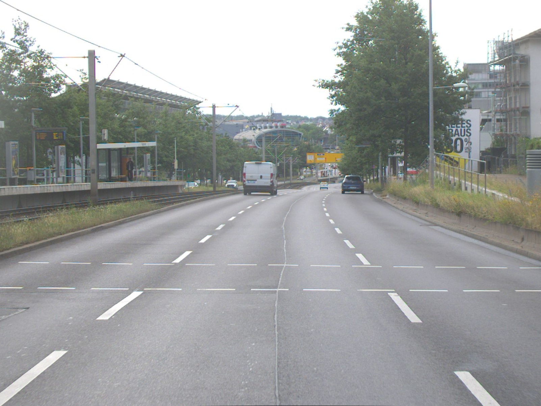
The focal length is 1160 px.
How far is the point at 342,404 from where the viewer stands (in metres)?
7.69

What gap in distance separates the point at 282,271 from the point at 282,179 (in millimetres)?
58320

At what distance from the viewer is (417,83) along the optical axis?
68777 millimetres

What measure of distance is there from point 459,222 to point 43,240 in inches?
568

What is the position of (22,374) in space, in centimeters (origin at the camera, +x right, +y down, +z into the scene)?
(-188, 130, 885)

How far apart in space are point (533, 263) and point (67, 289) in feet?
29.3

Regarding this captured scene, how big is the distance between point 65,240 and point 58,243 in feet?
1.82

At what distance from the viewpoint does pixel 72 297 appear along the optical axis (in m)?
14.2

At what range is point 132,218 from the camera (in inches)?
1364

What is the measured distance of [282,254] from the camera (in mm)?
21921

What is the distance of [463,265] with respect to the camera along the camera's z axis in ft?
64.3

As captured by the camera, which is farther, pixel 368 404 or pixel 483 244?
pixel 483 244

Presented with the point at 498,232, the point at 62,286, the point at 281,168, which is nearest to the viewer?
the point at 62,286

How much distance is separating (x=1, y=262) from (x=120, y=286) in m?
4.42

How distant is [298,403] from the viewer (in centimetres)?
768

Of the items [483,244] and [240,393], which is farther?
[483,244]

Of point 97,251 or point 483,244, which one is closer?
point 97,251

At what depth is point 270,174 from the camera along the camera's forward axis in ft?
251

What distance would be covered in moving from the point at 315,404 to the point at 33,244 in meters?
15.5

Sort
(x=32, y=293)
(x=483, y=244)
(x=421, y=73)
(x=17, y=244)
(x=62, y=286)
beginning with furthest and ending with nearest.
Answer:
(x=421, y=73)
(x=483, y=244)
(x=17, y=244)
(x=62, y=286)
(x=32, y=293)

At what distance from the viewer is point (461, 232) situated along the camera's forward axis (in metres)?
30.4

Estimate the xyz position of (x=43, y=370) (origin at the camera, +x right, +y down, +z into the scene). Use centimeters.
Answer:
(-175, 129, 901)

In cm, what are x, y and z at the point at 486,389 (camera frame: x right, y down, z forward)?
(156, 133, 834)
